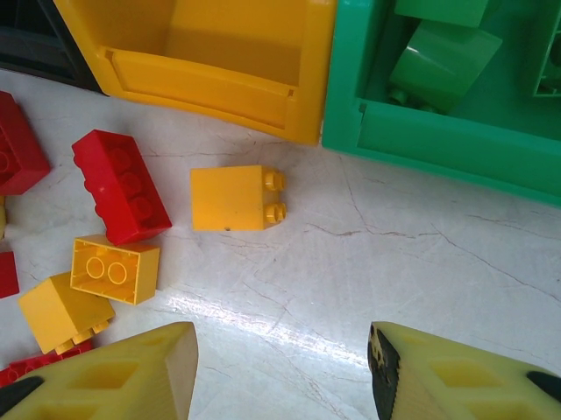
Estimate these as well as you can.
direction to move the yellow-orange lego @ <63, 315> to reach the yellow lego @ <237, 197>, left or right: right
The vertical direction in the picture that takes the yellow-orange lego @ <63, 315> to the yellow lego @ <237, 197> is up.
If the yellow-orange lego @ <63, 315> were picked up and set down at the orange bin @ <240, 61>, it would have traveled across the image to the right.
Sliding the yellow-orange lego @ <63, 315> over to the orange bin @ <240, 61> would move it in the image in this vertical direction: up.
